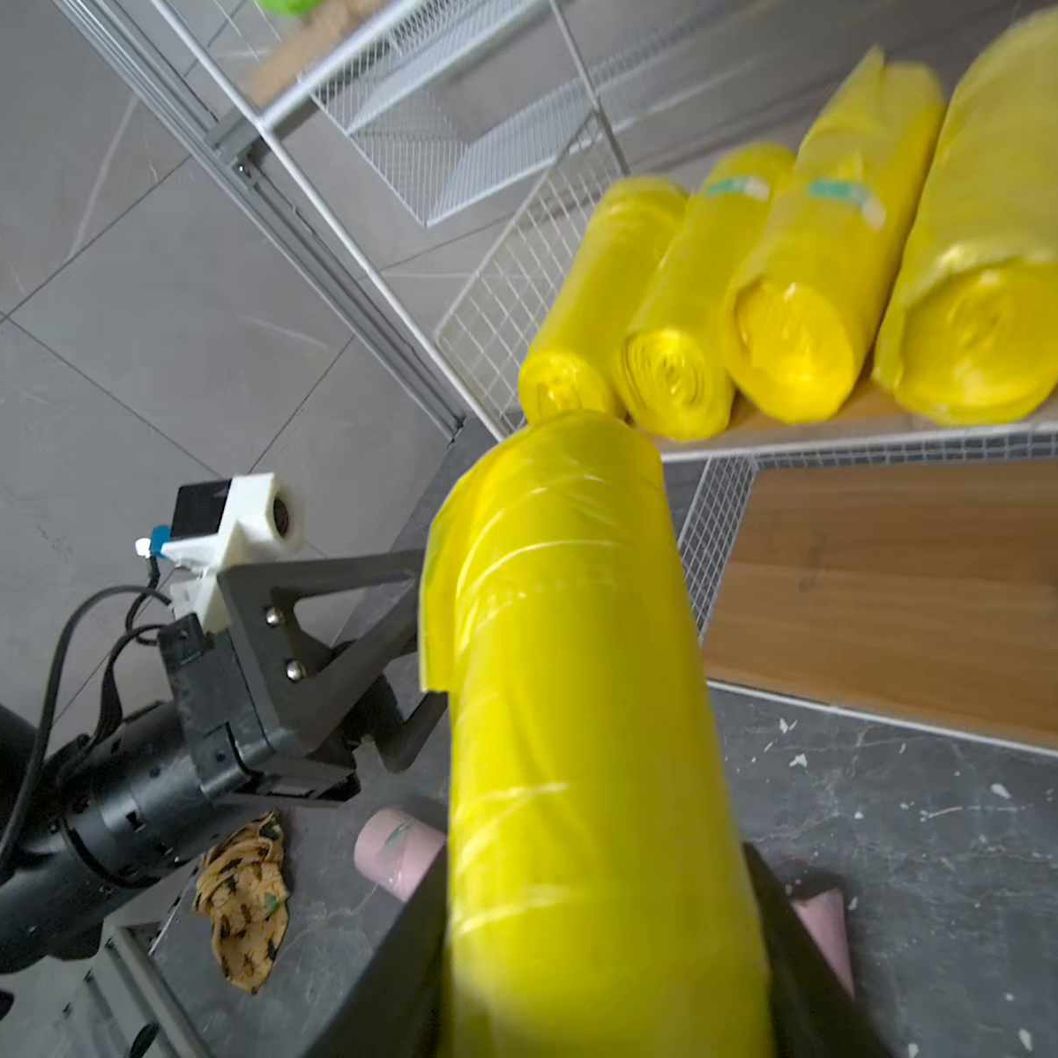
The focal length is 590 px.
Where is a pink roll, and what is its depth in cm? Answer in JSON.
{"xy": [396, 846], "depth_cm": 46.4}
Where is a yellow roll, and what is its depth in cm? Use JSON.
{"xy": [995, 292], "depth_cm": 15.8}
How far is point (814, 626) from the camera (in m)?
0.425
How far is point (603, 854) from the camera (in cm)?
7.0
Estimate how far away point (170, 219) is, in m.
0.676
